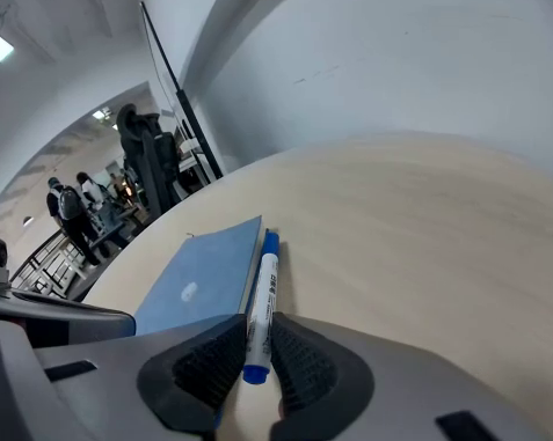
Distance of the white barrel seen at (261, 301) relative to the surface at (233, 317) (centimeters)? Round it. approximately 3cm
Check if the surface at (369, 259) is closer to camera than the surface at (208, 376). (Y/N) N
Okay, the surface at (177, 333) versus the surface at (175, 220): which one's closer to the camera? the surface at (177, 333)
